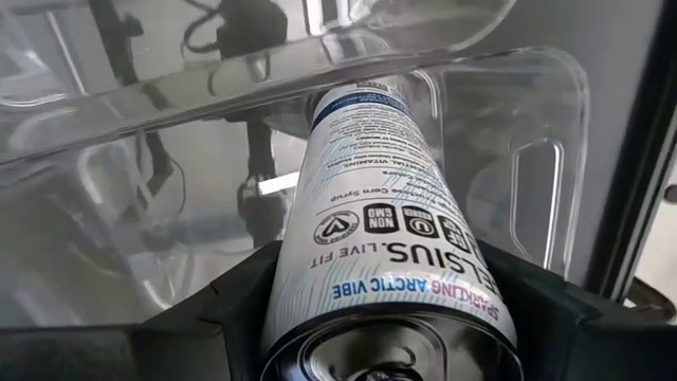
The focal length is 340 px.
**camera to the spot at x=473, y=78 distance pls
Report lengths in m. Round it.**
0.23

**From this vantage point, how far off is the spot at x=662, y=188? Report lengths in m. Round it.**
0.29

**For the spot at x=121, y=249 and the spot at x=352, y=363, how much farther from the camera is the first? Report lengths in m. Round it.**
0.16

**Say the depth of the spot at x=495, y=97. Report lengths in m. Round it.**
0.24

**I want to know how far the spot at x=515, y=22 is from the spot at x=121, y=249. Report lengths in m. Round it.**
0.30

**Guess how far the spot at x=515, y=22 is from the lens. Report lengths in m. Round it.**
0.22

